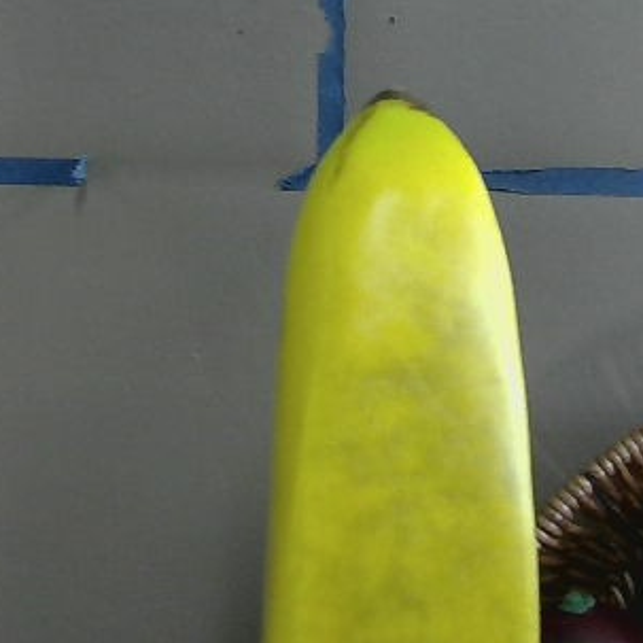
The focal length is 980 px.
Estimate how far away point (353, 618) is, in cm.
12.8
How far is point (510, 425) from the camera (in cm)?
13.3
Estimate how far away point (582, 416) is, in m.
0.34
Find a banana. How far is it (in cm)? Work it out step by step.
Position in the image: (402, 607)
Edge pixels: (279, 403), (525, 403)
Size in pixels = 525 - 279 = 246 px
Actual size ≈ 3.5 cm
Distance = focal length * actual size / size in pixels = 980 * 3.5 / 246 = 13.9 cm
